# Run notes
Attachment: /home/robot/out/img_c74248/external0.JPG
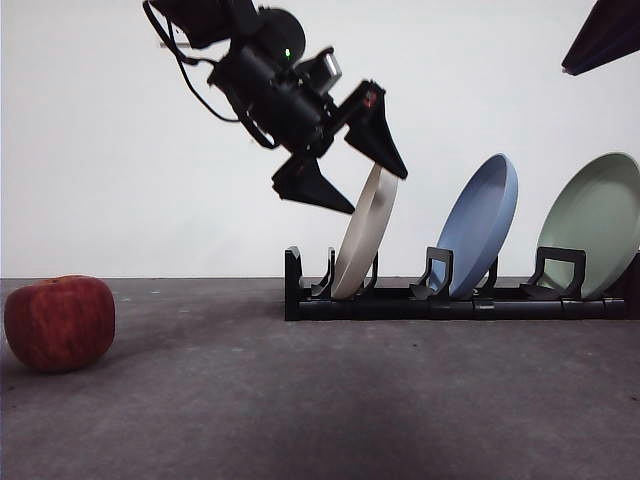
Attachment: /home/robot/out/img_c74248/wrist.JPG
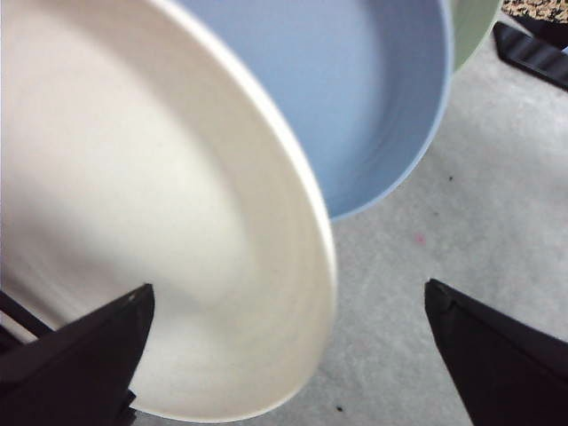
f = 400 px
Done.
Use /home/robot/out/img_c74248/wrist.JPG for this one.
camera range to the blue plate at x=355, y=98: 22 cm.
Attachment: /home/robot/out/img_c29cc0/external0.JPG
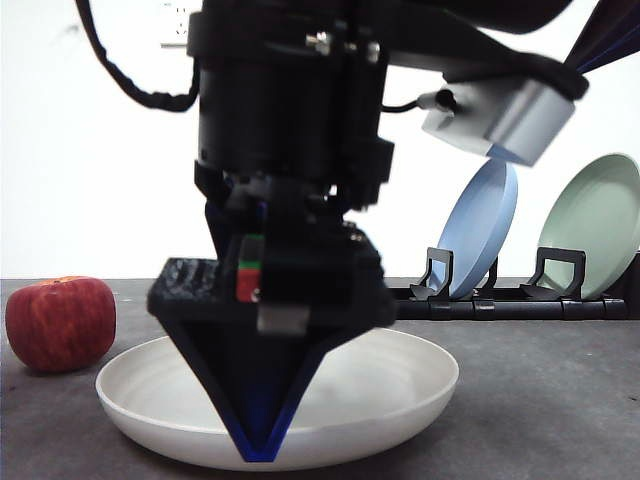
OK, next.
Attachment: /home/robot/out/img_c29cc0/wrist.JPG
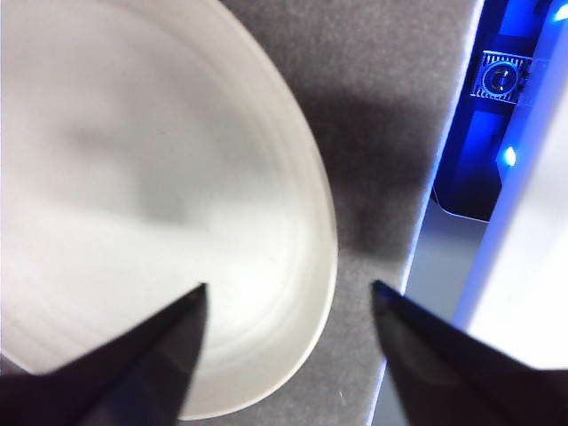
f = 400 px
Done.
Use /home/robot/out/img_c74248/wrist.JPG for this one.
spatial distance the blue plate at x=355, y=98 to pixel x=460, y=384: 16 cm.
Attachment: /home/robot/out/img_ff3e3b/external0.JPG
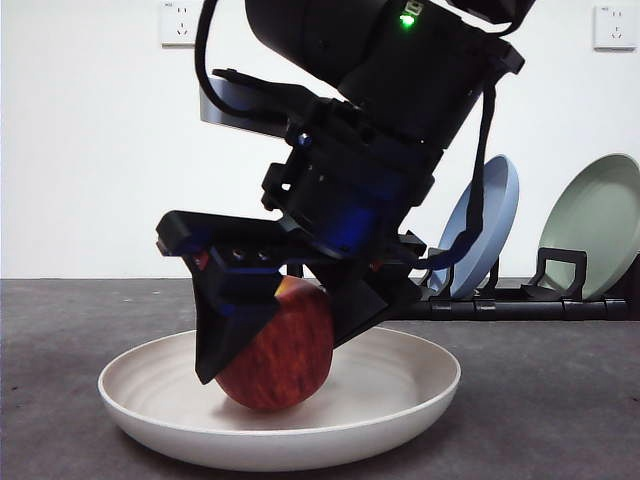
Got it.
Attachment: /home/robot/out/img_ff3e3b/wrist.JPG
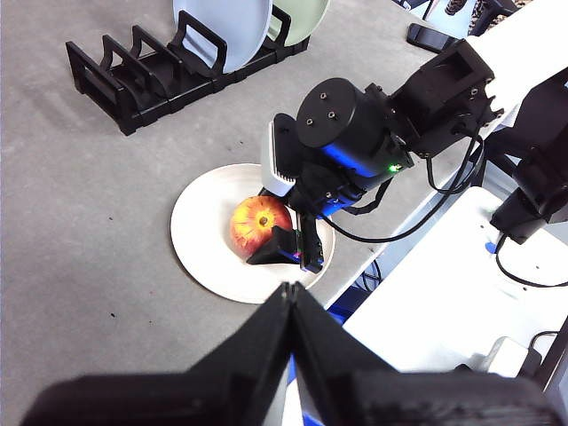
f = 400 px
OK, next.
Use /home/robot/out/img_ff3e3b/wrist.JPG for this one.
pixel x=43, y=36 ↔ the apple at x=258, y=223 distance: 49 cm.
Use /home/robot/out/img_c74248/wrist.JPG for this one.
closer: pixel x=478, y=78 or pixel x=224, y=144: Pixel x=224, y=144.
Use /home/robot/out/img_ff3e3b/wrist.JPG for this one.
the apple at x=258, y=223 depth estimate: 45 cm.
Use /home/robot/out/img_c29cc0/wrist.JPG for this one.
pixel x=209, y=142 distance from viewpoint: 15 cm.
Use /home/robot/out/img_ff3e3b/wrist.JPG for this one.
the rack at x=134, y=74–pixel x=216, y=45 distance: 13 cm.
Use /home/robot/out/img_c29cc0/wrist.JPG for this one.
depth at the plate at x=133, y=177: 16 cm.
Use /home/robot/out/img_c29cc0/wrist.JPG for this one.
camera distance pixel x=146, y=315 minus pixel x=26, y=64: 4 cm.
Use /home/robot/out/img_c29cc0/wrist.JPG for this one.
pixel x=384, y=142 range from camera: 14 cm.
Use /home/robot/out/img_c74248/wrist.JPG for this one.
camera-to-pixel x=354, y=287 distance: 31 cm.
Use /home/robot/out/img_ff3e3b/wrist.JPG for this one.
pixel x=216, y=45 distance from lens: 60 cm.
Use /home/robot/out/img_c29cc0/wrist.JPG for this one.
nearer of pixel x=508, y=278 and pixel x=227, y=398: Pixel x=508, y=278.
